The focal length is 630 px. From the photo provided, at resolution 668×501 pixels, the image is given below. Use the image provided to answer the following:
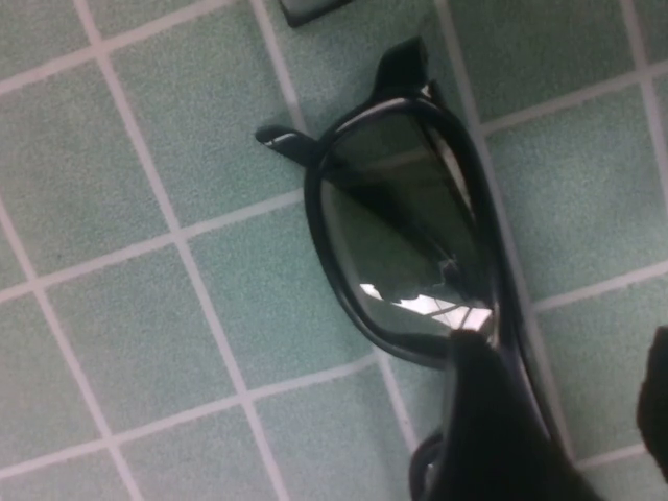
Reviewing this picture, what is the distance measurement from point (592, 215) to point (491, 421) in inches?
3.59

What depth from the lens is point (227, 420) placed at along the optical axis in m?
0.17

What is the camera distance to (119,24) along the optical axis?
149 mm

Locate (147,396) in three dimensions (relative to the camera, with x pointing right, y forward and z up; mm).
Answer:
(-48, 171, -38)

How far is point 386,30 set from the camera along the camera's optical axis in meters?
0.15

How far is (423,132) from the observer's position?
150mm

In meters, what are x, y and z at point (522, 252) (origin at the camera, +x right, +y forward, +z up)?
(0.050, 0.159, 0.001)

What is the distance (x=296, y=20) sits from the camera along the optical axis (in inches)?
5.74

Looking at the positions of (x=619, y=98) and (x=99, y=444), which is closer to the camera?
(x=619, y=98)

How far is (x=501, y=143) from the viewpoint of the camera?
0.503 feet

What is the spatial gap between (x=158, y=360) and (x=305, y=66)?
85 millimetres

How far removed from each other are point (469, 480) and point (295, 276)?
97mm

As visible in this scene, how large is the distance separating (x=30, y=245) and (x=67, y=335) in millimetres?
25

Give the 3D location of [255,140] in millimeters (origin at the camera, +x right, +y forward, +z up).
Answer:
(-17, 154, 29)

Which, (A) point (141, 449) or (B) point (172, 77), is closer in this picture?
(B) point (172, 77)

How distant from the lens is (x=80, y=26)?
5.88 inches

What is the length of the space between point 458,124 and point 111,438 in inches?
4.91

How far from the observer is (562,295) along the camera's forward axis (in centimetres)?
16.2

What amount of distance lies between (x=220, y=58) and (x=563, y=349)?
11.3 centimetres

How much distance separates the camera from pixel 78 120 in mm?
154
